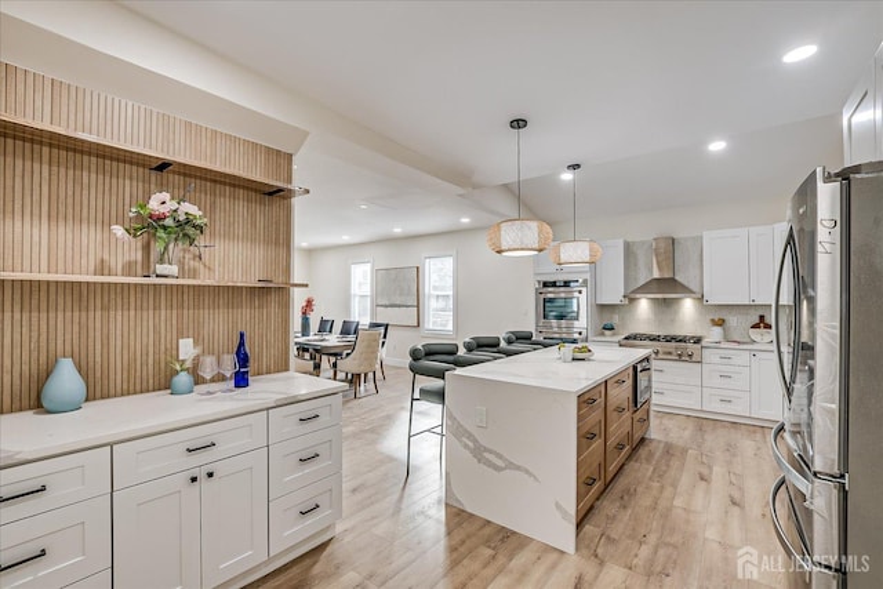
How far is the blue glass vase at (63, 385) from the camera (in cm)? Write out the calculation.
Edges: (63, 357), (63, 412)
True size ≈ 24.5 cm
Apparent size = 412 − 357 = 55 px
Focal length ≈ 400 px
Depth = focal length × true size ÷ apparent size = 400 × 24.5 ÷ 55 = 178.2 cm
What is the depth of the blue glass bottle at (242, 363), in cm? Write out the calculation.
Edges: (242, 330), (241, 388)
True size ≈ 33.4 cm
Apparent size = √((242 − 241)² + (388 − 330)²) = 58 px
Depth = focal length × true size ÷ apparent size = 400 × 33.4 ÷ 58 = 230.3 cm
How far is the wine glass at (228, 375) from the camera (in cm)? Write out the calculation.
Edges: (227, 353), (227, 392)
True size ≈ 21.8 cm
Apparent size = 392 − 353 = 39 px
Depth = focal length × true size ÷ apparent size = 400 × 21.8 ÷ 39 = 223.6 cm
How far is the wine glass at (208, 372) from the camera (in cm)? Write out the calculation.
Edges: (208, 354), (208, 394)
True size ≈ 21.3 cm
Apparent size = 394 − 354 = 40 px
Depth = focal length × true size ÷ apparent size = 400 × 21.3 ÷ 40 = 213.0 cm
